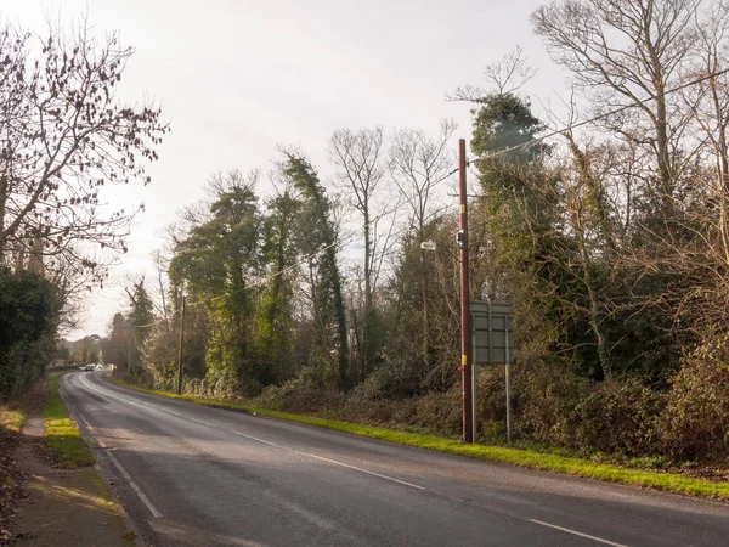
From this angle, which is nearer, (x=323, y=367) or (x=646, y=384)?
(x=646, y=384)

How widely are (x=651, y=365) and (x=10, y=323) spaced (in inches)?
771

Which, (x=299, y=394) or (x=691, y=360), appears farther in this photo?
(x=299, y=394)

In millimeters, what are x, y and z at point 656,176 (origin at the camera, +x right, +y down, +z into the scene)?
(8636, -2855, 17375)

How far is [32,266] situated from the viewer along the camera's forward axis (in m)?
19.8

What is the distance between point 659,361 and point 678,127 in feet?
21.3

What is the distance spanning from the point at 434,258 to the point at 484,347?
11406 mm

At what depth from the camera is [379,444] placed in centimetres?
1766

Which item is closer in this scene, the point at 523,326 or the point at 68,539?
the point at 68,539

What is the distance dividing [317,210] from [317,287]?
14.3 feet

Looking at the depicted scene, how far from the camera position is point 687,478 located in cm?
1081

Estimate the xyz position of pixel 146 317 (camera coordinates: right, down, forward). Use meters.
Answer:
(-27.01, 5.49, 72.81)

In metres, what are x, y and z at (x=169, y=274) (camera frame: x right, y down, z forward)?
(-15.88, 0.05, 47.88)

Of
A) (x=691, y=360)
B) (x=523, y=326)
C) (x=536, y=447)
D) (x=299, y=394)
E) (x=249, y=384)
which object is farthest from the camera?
(x=249, y=384)

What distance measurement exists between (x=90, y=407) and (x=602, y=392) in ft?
89.3

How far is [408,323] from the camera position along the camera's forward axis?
1132 inches

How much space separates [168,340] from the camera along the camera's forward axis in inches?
2117

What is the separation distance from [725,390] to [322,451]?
9.32 meters

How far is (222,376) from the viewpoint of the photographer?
41.2m

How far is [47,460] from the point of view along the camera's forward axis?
13.7 meters

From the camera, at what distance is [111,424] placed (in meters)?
22.5

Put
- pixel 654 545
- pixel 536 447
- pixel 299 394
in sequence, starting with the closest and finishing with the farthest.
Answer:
1. pixel 654 545
2. pixel 536 447
3. pixel 299 394

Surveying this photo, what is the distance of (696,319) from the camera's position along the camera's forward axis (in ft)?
49.4
